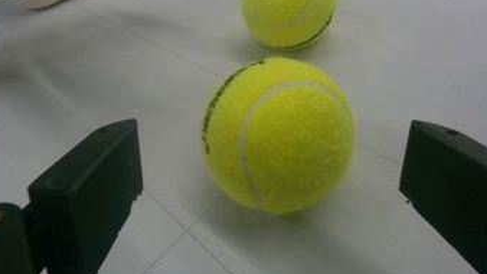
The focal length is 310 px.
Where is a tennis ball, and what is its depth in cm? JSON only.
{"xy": [278, 126], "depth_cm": 10.9}
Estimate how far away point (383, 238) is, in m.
0.134
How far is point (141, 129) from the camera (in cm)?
20.6
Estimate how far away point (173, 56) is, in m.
0.258
